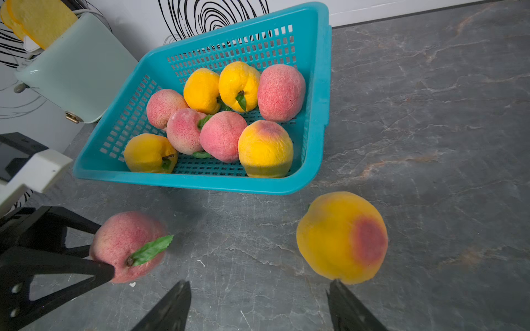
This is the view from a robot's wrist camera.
<question>When the yellow peach near (341,231) and the pink peach near (223,128) are slid together sideways, which edge of the pink peach near (223,128) makes contact, left or right?</question>
<answer>Right</answer>
<question>Stretching a string straight from the camera to each, which of the yellow peach near (341,231) or the pink peach near (223,128) needs more string?</question>
<answer>The pink peach</answer>
<question>With x increasing rightward in the image, would sorting the list [the pink peach near (223,128), the yellow peach near (341,231)] by ascending x leave it unchanged?</question>
<answer>Yes</answer>
<question>For a time-of-flight sensor at the lens, would the yellow peach near (341,231) or the pink peach near (223,128) return its echo earlier? Answer the yellow peach near (341,231) or the pink peach near (223,128).</question>
<answer>The yellow peach</answer>
